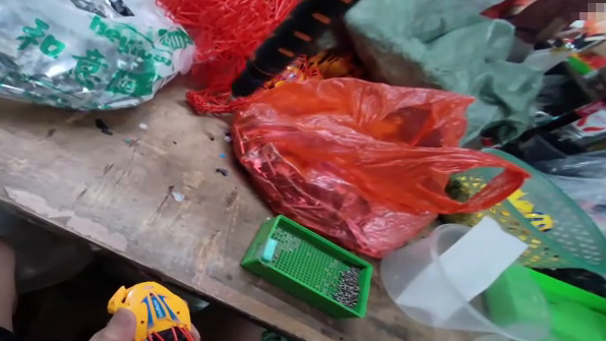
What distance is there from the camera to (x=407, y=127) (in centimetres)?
63.5

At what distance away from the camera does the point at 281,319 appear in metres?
0.318

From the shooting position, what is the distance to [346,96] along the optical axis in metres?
0.469

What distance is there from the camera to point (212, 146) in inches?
17.40

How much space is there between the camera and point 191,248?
0.304 meters

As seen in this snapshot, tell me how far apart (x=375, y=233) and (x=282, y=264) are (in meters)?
0.136

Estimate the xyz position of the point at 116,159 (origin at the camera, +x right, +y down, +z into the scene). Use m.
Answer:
(-0.192, -0.023, 0.319)

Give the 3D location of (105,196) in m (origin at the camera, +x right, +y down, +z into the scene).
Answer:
(-0.184, 0.028, 0.278)

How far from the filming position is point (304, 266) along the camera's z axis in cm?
37.4

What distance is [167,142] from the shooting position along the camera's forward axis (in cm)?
38.9

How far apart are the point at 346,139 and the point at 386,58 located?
26.3 centimetres

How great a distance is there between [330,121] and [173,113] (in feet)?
0.644

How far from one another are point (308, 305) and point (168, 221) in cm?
19.2

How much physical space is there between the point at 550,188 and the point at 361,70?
440 millimetres

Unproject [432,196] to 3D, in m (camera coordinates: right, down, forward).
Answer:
(0.139, 0.046, 0.481)

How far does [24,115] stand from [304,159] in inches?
13.07

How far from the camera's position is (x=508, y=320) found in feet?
1.817

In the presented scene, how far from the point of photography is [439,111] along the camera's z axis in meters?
0.498
